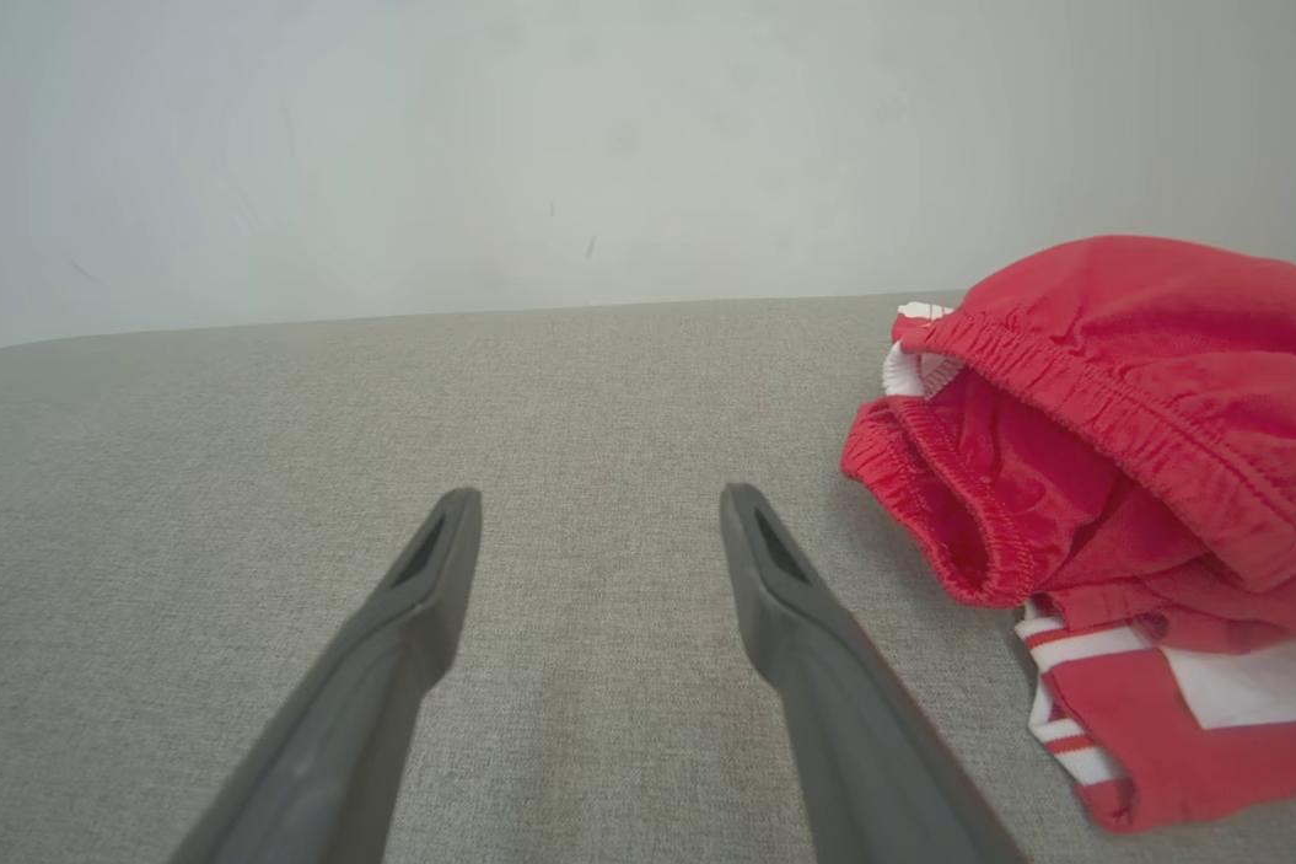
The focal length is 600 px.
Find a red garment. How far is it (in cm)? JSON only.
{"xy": [1147, 468], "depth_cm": 13.4}
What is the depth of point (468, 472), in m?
0.255
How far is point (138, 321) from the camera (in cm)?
65.5
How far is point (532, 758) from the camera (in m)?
0.162
